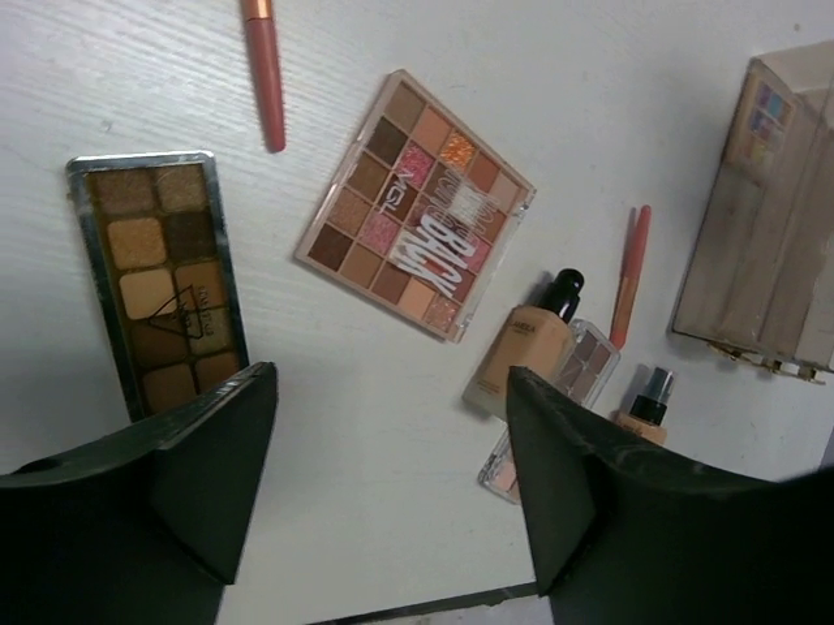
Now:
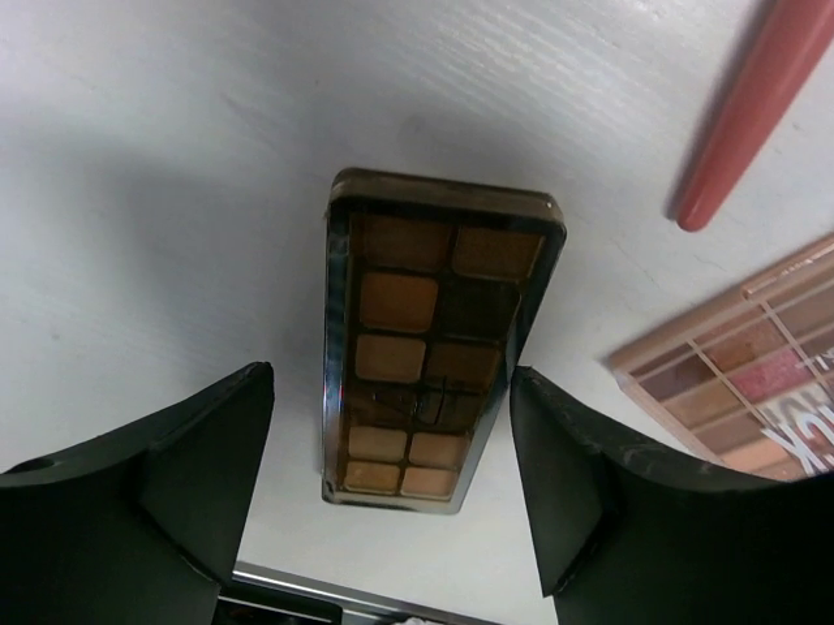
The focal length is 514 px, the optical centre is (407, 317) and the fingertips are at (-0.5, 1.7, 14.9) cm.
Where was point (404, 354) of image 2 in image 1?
[157, 285]
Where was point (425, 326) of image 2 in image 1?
[162, 257]
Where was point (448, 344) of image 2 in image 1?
[185, 267]
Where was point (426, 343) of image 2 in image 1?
[169, 271]
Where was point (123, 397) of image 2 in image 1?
out of view
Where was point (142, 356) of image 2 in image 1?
out of view
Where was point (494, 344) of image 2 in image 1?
[214, 259]
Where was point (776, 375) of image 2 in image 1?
[382, 229]
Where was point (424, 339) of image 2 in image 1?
[166, 268]
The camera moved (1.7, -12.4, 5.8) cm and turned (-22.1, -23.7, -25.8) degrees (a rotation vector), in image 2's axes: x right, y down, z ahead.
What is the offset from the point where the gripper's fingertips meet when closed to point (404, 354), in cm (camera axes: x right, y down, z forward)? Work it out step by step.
Match in image 1: (157, 285)
Lens distortion: small
Corrected for the turn = (157, 285) rotated by (22.1, 23.7, 25.8) degrees = (451, 22)
Parallax in y = 22 − 354 = -332 px
Pixels from centre = 22 − 317 = -295 px
Depth = (focal length × move down − pixels from centre × move ahead) ÷ parallax = (514 × (-12.4) − (-295) × 5.8) ÷ (-332) = (-6373.6 − (-1711)) ÷ (-332) = -4662.6 ÷ (-332) = 14.0 cm
Right of the camera = (x − centre x) × depth ÷ focal length = (404 − 407) × 14.0 ÷ 514 = -0.1 cm
Down from the camera = (y − centre y) × depth ÷ focal length = (354 − 317) × 14.0 ÷ 514 = 1.0 cm
From the fingertips = (right, down, depth) − fingertips = (-0.1, 1.0, 14.0) − (-0.5, 1.7, 14.9) = (0.4, -0.7, -0.9) cm
Between the fingers? maybe
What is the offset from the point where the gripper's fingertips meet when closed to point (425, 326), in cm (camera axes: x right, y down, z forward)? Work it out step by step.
Match in image 1: (162, 257)
Lens distortion: small
Corrected for the turn = (162, 257) rotated by (22.1, 23.7, 25.8) degrees = (467, -9)
Parallax in y = -9 − 326 = -335 px
Pixels from centre = -9 − 317 = -326 px
Depth = (focal length × move down − pixels from centre × move ahead) ÷ parallax = (514 × (-12.4) − (-326) × 5.8) ÷ (-335) = (-6373.6 − (-1890.8)) ÷ (-335) = -4482.8 ÷ (-335) = 13.4 cm
Right of the camera = (x − centre x) × depth ÷ focal length = (425 − 407) × 13.4 ÷ 514 = 0.5 cm
Down from the camera = (y − centre y) × depth ÷ focal length = (326 − 317) × 13.4 ÷ 514 = 0.2 cm
From the fingertips = (right, down, depth) − fingertips = (0.5, 0.2, 13.4) − (-0.5, 1.7, 14.9) = (1.0, -1.5, -1.5) cm
Between the fingers? no
